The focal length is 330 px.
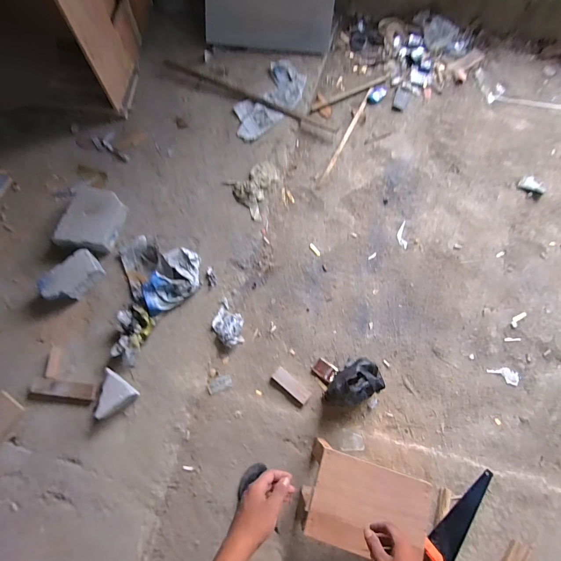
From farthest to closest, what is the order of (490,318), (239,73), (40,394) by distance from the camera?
(239,73)
(490,318)
(40,394)

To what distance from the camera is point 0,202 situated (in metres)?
1.316

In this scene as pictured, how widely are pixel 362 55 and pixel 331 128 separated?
1.602ft

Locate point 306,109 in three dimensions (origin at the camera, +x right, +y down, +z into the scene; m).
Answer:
(0.123, -0.807, 1.534)

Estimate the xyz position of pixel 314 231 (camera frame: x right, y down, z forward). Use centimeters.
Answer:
(14.3, -20.7, 138.4)

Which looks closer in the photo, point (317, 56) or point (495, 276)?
point (495, 276)

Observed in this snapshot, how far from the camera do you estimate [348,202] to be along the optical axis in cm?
142.7

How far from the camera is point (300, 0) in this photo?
1543mm

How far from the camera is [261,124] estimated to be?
1.478 metres

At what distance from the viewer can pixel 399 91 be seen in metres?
1.589

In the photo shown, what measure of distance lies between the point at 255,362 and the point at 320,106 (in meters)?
1.224

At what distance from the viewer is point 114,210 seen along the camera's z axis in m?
1.276

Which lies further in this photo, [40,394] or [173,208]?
[173,208]

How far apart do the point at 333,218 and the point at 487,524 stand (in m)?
1.220

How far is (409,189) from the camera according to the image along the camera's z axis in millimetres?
1452

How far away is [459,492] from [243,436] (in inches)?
29.73

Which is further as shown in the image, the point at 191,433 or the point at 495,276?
the point at 495,276

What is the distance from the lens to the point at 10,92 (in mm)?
1547

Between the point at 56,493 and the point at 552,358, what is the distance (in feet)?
5.929

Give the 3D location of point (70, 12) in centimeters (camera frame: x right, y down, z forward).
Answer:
(-71.8, -91.8, 111.3)

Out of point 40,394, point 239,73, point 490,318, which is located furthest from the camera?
point 239,73

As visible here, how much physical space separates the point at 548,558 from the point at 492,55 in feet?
6.953

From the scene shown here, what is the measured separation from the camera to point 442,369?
123.6cm
